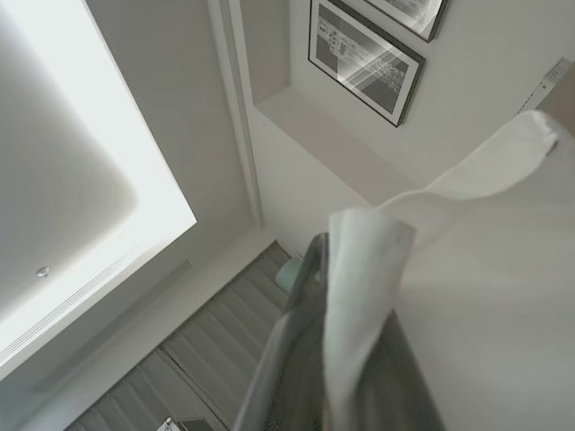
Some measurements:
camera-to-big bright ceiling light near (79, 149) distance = 2.16 metres
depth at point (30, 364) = 2.95 metres
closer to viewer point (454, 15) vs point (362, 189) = Point (454, 15)
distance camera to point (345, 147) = 2.17 metres
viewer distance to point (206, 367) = 3.47 metres
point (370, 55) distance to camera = 1.67 metres
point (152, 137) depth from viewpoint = 2.29 metres
